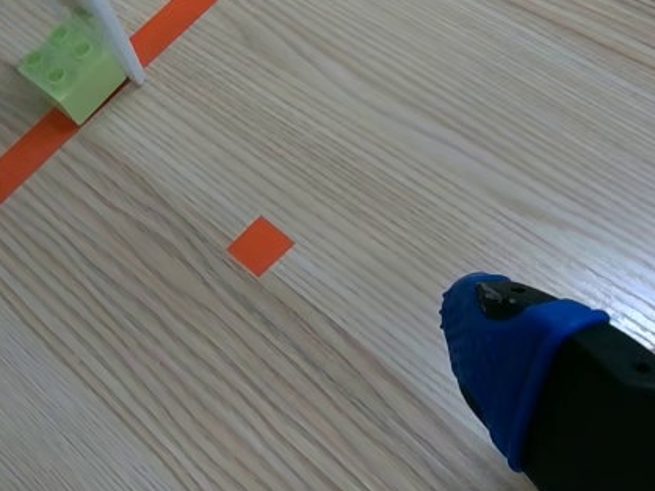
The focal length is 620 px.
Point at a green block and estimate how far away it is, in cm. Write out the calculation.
Position in the image: (74, 66)
Opposite edges: (48, 37), (108, 97)
Apparent span = √((108 − 48)² + (97 − 37)²) = 85 px
Actual span ≈ 3.6 cm
Distance = focal length × actual span ÷ apparent span = 620 × 3.6 ÷ 85 = 26.3 cm
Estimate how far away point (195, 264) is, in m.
0.247
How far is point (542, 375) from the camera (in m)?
0.090
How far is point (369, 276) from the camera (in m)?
0.234
